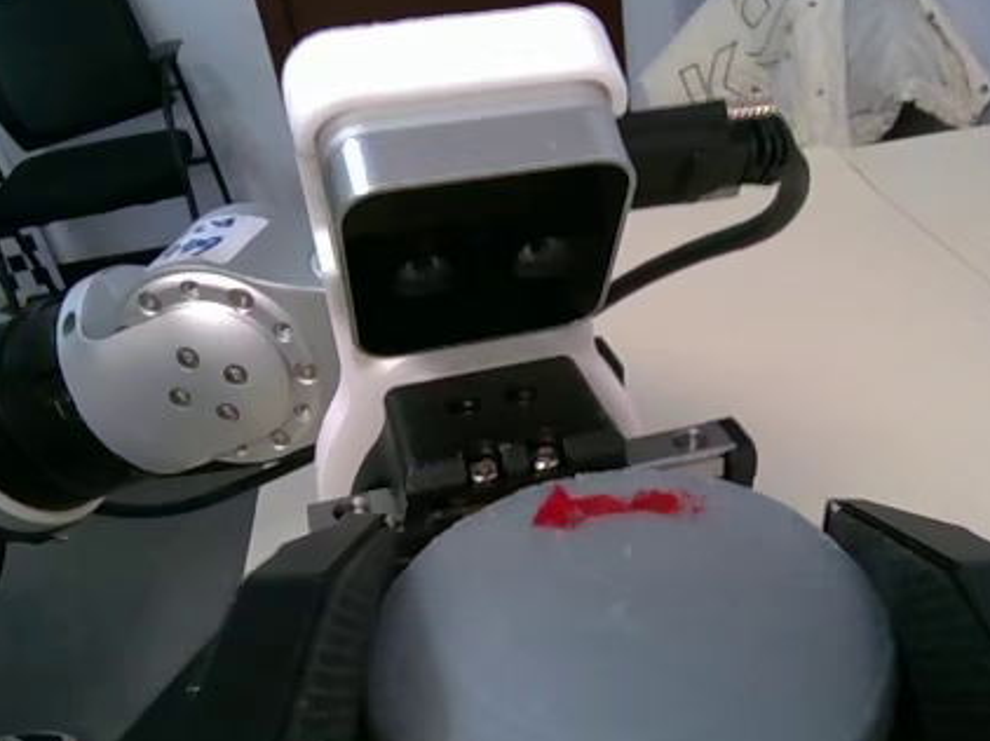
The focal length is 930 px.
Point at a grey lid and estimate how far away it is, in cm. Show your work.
Pixel: (632, 709)
Edges: (371, 694), (890, 694)
Size in the image = 890 − 371 = 519 px
True size ≈ 4.4 cm
Depth = focal length × true size ÷ size in the image = 930 × 4.4 ÷ 519 = 7.9 cm
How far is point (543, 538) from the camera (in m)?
0.092
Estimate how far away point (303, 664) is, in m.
0.071
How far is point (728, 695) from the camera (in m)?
0.075
